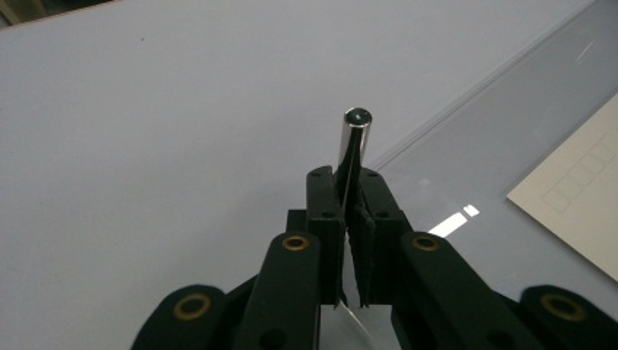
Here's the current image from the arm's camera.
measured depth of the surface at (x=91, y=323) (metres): 0.110
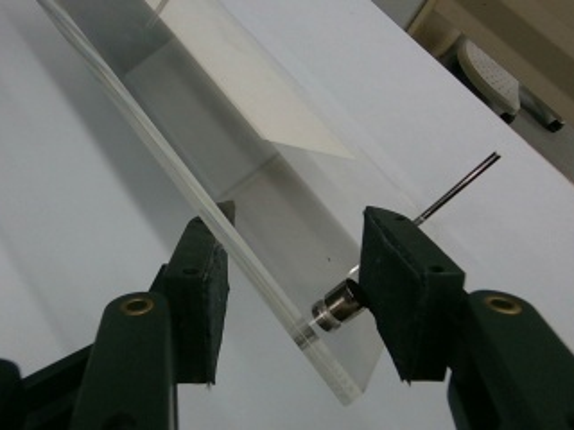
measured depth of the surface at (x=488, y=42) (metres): 1.307
